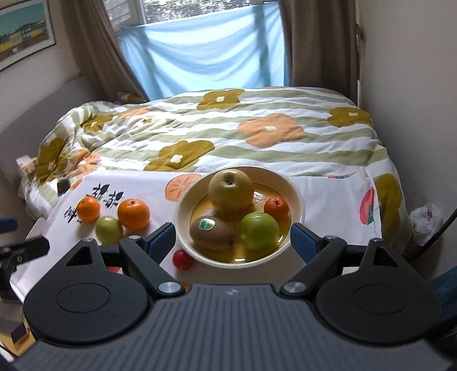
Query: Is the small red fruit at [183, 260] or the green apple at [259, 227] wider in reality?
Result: the green apple
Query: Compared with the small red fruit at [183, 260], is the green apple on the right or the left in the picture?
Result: right
